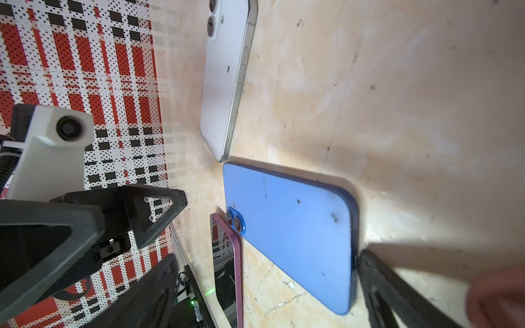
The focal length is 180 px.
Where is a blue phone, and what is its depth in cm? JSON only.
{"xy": [298, 215], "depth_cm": 11.9}
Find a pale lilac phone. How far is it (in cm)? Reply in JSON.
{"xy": [225, 238], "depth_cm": 21.7}
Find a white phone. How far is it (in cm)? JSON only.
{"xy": [232, 18], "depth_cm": 14.7}
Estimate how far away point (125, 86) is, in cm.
47.8
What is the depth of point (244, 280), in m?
0.216
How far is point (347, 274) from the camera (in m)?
0.097
